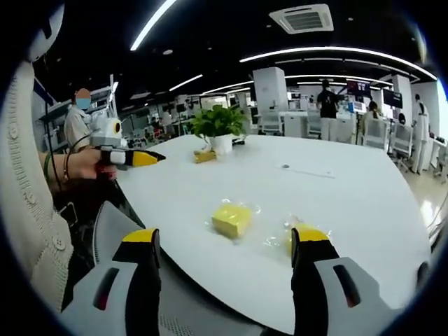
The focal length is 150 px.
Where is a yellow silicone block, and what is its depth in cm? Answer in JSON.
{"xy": [231, 220], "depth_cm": 35.3}
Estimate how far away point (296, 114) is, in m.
2.961
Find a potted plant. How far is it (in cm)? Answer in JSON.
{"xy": [220, 122], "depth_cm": 82.3}
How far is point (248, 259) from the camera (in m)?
0.276
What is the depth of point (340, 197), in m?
0.380
